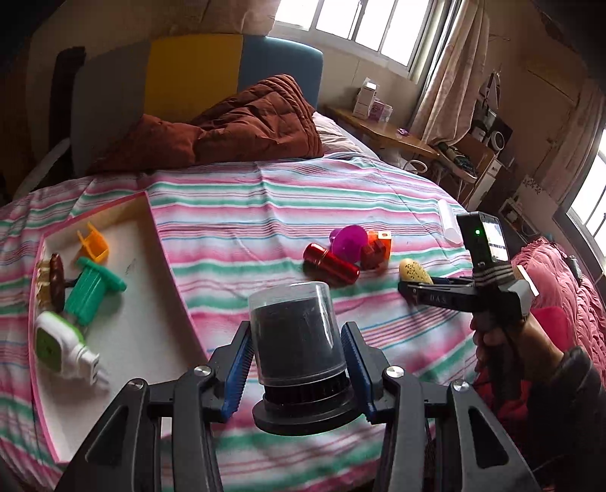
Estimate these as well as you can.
Query: what is distance of point (313, 271) to the camera
Answer in mm. Number only.
Result: 285
Query: Which of point (392, 322) and point (356, 373) is at the front, depth-wise?
Result: point (356, 373)
Query: nearer the camera? point (442, 327) or point (247, 139)
Result: point (442, 327)
Query: Am I right that point (460, 203) is closer to the camera than point (365, 319), or not?
Result: nope
Query: Tell me the distance between point (356, 373) and point (247, 139). Answer in mm. Number only.
Result: 447
